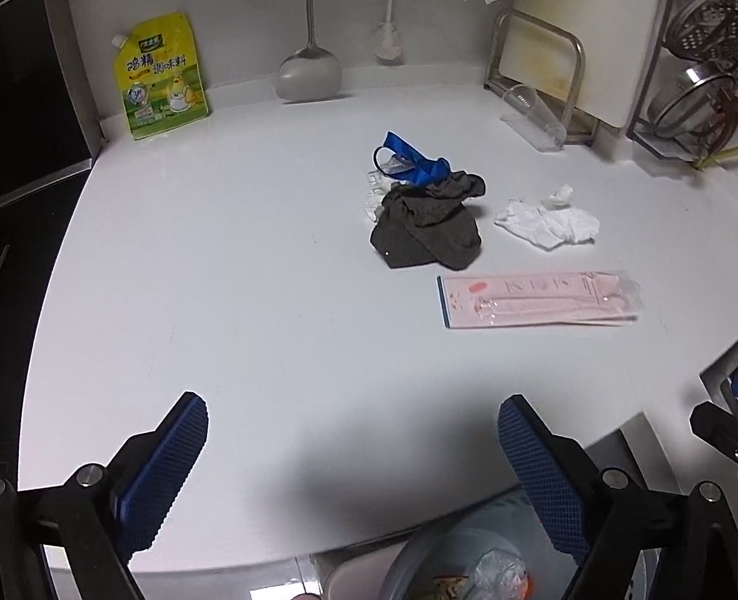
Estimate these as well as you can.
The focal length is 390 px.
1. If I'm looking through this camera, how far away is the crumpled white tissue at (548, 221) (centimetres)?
35.2
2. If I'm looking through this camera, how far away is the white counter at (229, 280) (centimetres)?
30.4
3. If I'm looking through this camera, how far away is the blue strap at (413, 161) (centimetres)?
31.5
